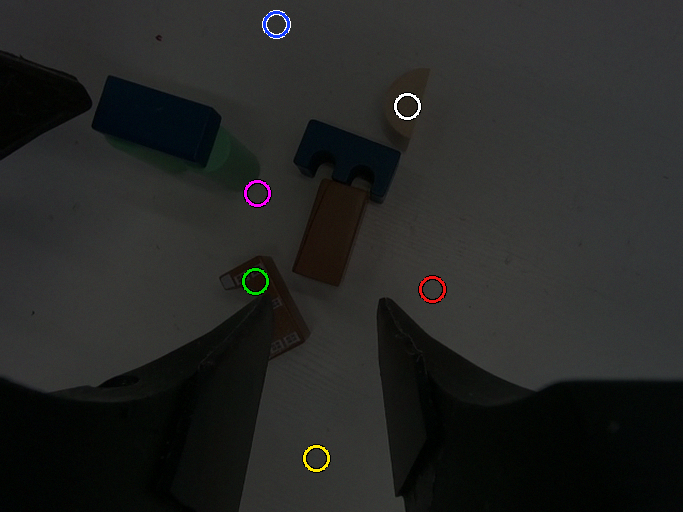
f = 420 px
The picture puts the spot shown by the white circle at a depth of 0.248 meters.
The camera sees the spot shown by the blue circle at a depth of 0.284 meters.
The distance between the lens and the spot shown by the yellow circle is 0.280 meters.
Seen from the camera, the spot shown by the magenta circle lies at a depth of 0.284 meters.
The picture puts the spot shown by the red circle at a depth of 0.276 meters.
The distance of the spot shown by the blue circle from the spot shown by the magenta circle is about 0.117 meters.
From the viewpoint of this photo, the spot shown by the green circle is 0.253 meters away.
